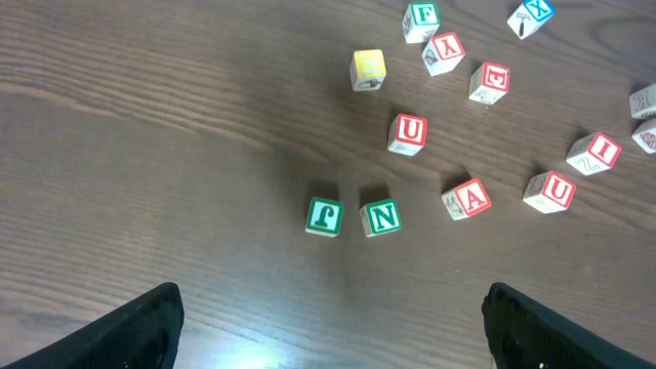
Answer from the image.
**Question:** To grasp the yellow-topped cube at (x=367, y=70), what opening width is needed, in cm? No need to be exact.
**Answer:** 4 centimetres

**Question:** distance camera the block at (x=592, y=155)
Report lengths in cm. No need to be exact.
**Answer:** 34 centimetres

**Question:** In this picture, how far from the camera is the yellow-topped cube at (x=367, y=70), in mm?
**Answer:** 346 millimetres

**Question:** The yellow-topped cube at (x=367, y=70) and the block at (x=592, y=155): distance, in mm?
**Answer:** 252 millimetres

